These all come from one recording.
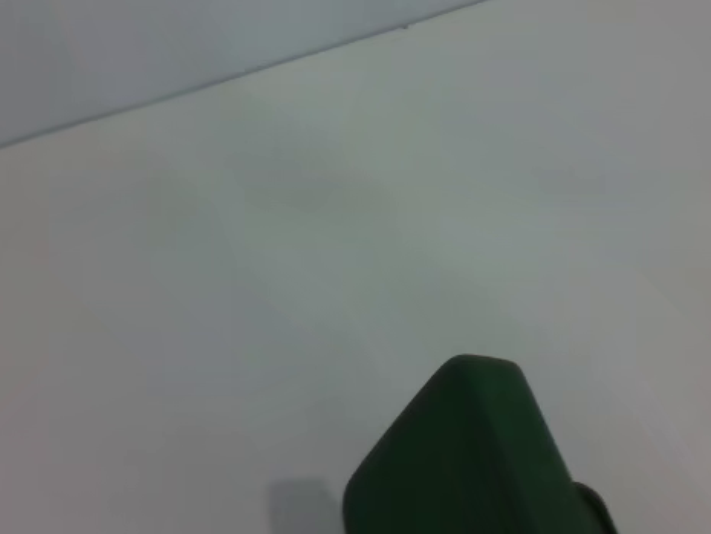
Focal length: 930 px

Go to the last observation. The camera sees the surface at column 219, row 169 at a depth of 365mm.
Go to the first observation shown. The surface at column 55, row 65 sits 340mm from the camera.
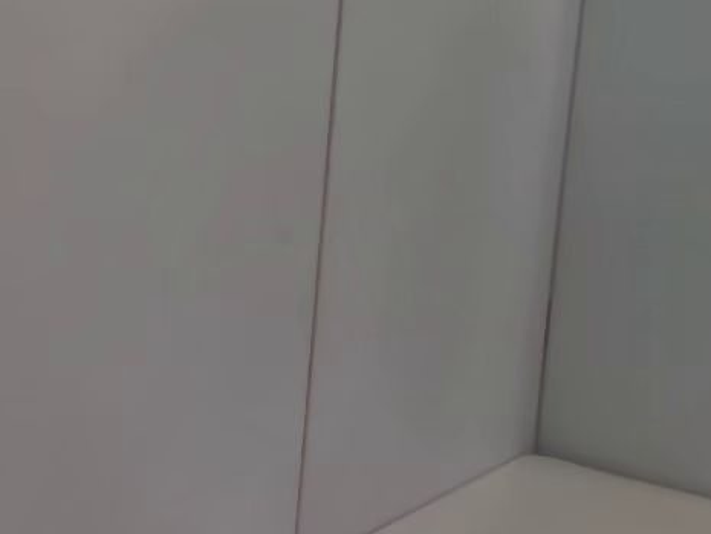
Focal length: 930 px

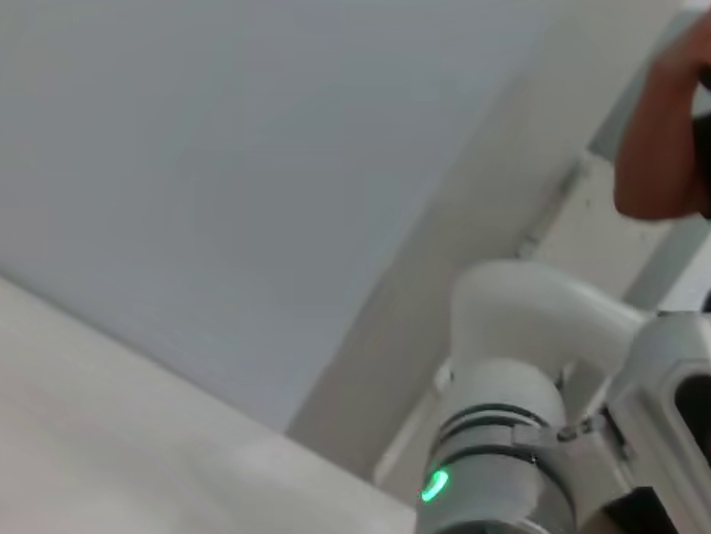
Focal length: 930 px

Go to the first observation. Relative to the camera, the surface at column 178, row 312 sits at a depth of 309mm.
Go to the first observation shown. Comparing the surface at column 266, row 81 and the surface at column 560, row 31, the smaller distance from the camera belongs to the surface at column 266, row 81.
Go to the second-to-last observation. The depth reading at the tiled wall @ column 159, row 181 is 423mm.
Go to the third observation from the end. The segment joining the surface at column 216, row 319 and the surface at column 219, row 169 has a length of 78mm.
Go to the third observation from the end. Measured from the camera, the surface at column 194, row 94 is 397mm away.
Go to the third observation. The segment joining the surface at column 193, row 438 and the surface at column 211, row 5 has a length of 317mm.
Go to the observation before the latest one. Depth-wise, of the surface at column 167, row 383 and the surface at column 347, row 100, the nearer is the surface at column 167, row 383.
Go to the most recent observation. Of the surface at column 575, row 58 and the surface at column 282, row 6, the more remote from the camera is the surface at column 575, row 58.
